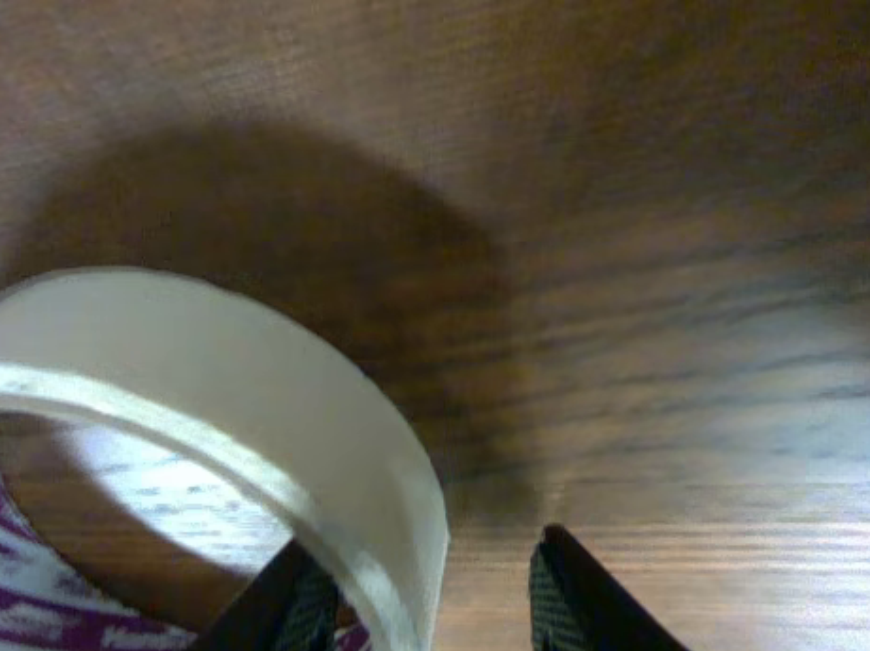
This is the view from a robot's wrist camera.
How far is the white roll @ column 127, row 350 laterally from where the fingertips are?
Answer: Laterally, the white roll @ column 127, row 350 lies away from the gripper tips by 0.035 metres left.
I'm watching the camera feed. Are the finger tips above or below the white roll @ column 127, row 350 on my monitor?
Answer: The finger tips appear below the white roll @ column 127, row 350 in the picture.
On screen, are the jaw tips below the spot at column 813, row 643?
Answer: No.
